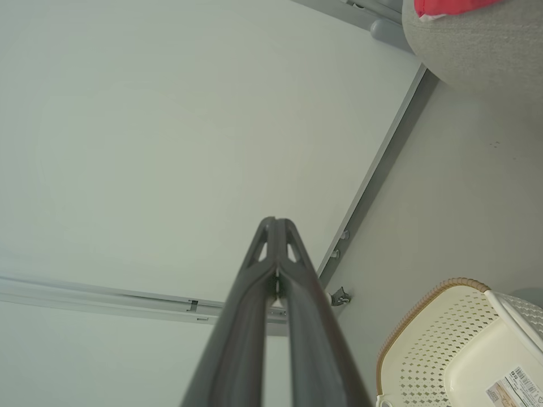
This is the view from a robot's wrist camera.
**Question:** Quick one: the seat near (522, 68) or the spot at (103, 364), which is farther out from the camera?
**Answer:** spot at (103, 364)

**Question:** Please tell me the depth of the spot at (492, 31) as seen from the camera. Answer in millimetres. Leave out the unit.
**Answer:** 216

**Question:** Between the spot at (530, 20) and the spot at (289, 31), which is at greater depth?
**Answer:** spot at (289, 31)

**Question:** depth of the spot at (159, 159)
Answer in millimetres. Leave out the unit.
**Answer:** 734

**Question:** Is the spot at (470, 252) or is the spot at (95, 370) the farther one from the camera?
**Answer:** spot at (95, 370)

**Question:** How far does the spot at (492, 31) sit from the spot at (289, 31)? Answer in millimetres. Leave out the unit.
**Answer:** 487

